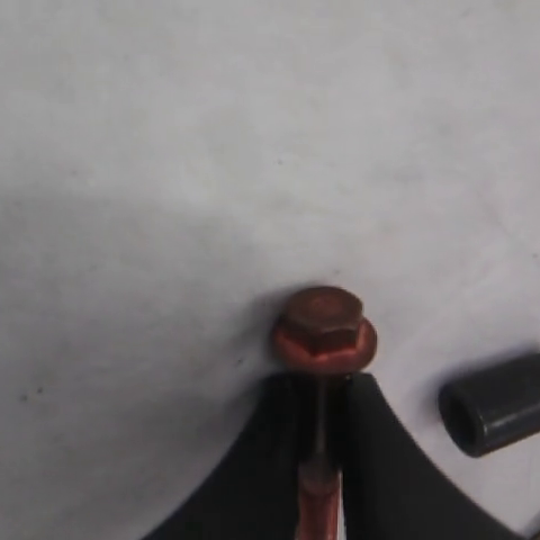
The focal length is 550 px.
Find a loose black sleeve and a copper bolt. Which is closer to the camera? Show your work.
Loose black sleeve: pixel (518, 401), depth ≈ 14.0 cm
Copper bolt: pixel (322, 329), depth ≈ 10.1 cm
Depths: 10.1 < 14.0
Closer to the camera: copper bolt
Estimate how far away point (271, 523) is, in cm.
6.9
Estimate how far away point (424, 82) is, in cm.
10.7
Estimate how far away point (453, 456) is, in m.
0.168
